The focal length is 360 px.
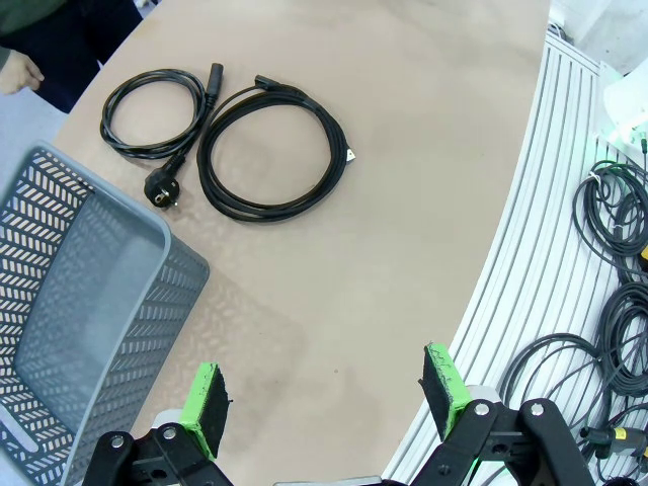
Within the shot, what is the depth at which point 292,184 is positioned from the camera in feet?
1.291

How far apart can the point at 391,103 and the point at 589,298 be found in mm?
478

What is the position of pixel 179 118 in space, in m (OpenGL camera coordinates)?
(-0.188, 0.177, -0.408)

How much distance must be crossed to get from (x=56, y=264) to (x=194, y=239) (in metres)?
0.200

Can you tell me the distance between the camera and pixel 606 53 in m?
0.740

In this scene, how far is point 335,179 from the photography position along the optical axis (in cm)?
37.9

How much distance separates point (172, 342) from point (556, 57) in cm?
90.5

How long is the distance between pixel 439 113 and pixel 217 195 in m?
0.283

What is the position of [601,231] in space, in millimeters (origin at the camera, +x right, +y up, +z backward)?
(489, 53, -529)

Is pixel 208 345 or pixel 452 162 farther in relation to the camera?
pixel 452 162

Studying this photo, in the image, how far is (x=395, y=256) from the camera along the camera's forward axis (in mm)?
381

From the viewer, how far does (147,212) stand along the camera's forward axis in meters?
0.255

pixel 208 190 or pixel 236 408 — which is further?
pixel 208 190

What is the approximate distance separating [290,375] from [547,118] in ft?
2.123

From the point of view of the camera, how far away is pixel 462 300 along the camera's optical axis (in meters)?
0.374

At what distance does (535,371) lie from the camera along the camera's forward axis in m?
0.500

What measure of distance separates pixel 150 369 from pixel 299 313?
0.546 feet

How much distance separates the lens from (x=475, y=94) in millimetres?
418

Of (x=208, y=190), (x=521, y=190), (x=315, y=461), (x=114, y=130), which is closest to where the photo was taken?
(x=315, y=461)

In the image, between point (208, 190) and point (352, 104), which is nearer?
point (208, 190)

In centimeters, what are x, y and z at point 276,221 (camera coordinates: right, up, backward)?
(-5.7, 4.2, -38.7)

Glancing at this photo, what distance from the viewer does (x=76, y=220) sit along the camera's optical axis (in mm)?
382

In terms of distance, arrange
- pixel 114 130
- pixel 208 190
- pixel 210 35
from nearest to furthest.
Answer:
pixel 208 190
pixel 114 130
pixel 210 35
